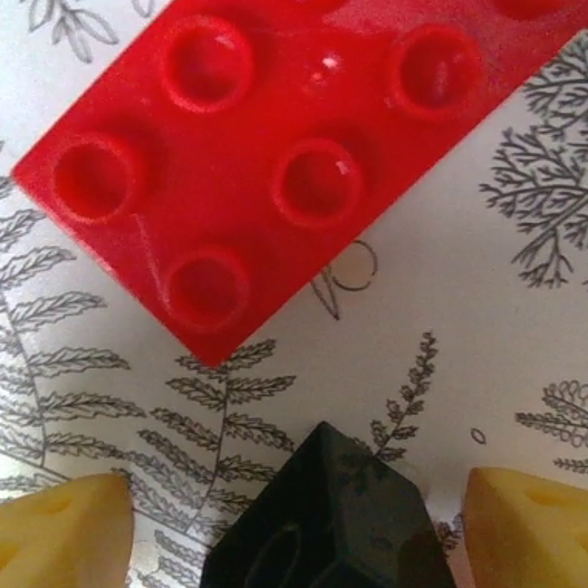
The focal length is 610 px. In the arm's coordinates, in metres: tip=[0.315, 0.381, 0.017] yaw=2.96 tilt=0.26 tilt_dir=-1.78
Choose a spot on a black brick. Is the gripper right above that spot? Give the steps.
Black brick: pixel (327, 573)
Spot straight below the gripper: (299, 500)
Gap right in the image ≈ 0.003 m
Gap up in the image ≈ 0.007 m (measured parallel to the ground, though from here the point appears below the landing spot)
Image right, in the arm's axes = (cos(yaw), sin(yaw)) = (cos(2.96), sin(2.96)) = (-0.984, 0.181)
Image up, in the arm's axes = (-sin(yaw), cos(yaw)) = (-0.181, -0.984)
Move = gap right * image right + gap up * image up = 0.003 * (-0.984, 0.181) + 0.007 * (-0.181, -0.984) = (-0.004, -0.006) m
New position = tip + move = (0.315, 0.381) + (-0.004, -0.006) = (0.311, 0.375) m
Distance to move = sqrt((-0.004)^2 + (-0.006)^2) = 0.007 m
Lined up (within 0.02 m)? 0.007 < 0.02, so yes
